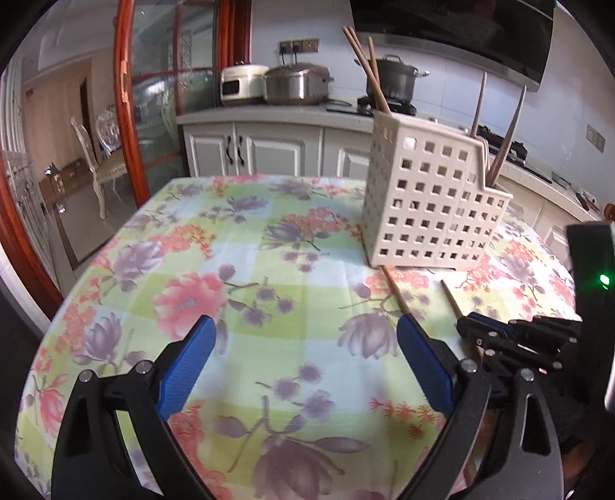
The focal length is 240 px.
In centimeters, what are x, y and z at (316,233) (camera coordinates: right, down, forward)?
(1.2, -2.4, 28.5)

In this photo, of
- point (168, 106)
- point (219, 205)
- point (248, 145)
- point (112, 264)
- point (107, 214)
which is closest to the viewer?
point (112, 264)

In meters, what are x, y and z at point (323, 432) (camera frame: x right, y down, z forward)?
(0.010, 0.113, 0.119)

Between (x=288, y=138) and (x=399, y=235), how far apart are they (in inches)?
26.60

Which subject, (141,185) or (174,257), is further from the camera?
(141,185)

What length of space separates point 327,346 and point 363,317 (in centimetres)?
4.3

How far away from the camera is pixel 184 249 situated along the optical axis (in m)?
0.25

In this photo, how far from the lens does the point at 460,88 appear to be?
73.6 centimetres

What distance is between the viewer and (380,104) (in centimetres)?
18.3

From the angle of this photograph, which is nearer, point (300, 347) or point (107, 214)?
point (300, 347)

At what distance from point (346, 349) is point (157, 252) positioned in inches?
9.36

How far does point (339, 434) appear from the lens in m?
0.12

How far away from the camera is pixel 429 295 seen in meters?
0.21

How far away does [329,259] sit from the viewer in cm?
24.9

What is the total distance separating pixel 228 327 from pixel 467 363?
167 millimetres

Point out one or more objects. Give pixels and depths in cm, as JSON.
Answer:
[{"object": "pot", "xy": [392, 77], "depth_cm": 62.8}, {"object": "rice cooker", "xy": [296, 85], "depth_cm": 80.9}]

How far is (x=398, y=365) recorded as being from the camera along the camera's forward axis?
15.6 cm

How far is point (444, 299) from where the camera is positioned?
207 mm
